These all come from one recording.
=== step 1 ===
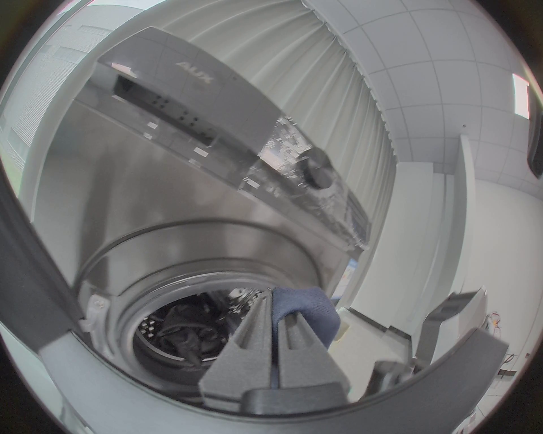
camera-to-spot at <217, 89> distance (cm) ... 11
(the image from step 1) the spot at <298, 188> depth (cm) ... 18
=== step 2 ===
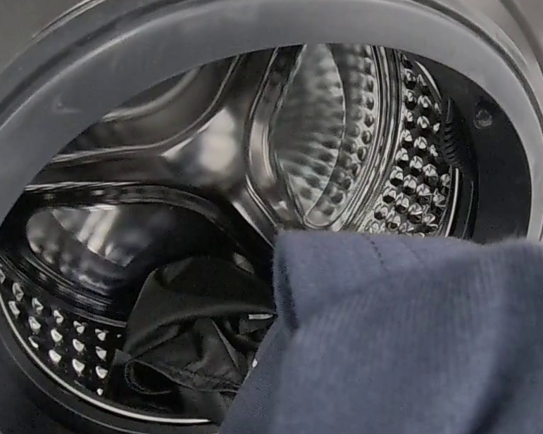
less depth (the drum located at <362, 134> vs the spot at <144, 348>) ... spot at <144, 348>
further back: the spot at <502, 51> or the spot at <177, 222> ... spot at <177, 222>
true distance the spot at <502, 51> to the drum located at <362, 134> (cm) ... 37
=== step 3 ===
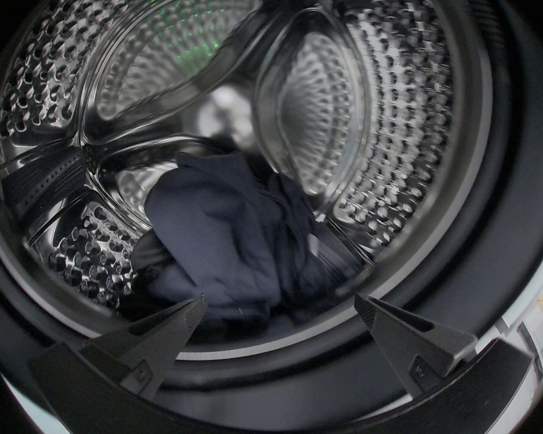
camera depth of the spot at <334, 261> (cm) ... 20
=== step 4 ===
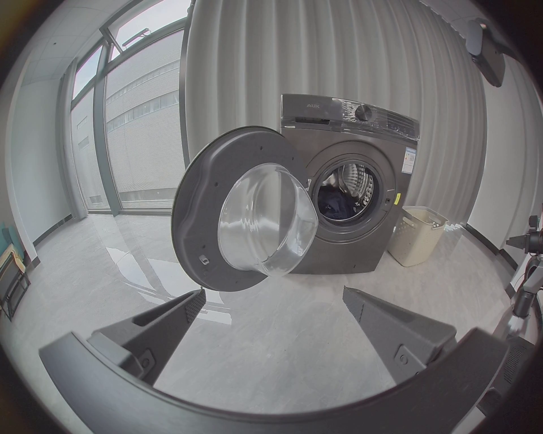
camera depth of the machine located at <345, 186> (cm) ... 82
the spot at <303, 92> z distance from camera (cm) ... 76
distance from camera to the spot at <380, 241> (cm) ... 64
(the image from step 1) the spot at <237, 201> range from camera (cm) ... 15
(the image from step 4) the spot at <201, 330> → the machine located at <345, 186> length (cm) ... 105
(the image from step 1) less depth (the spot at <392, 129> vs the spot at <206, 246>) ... spot at <206, 246>
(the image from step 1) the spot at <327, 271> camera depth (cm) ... 27
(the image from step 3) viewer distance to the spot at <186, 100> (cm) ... 15
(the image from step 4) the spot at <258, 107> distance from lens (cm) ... 87
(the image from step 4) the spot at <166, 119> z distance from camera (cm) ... 102
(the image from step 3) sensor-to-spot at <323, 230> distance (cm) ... 27
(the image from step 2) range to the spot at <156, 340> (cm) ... 32
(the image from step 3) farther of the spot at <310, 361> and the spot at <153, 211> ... spot at <153, 211>
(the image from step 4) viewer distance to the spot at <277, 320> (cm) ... 55
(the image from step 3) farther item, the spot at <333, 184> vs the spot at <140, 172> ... spot at <333, 184>
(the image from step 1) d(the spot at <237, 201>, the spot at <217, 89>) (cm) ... 12
